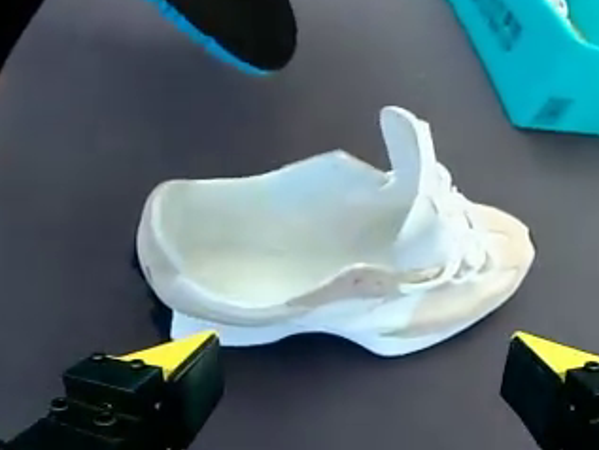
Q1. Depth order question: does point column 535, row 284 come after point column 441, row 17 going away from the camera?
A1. No.

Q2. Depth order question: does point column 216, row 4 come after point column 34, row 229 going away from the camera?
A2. No.

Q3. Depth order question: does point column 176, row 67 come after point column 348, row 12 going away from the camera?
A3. No.

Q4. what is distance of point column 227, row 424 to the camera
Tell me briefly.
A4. Point column 227, row 424 is at a depth of 10 inches.

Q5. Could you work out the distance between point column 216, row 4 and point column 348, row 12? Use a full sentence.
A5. Point column 216, row 4 and point column 348, row 12 are 17 inches apart.

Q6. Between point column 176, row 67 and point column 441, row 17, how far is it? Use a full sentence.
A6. The vector from point column 441, row 17 to point column 176, row 67 has a length of 15 inches.

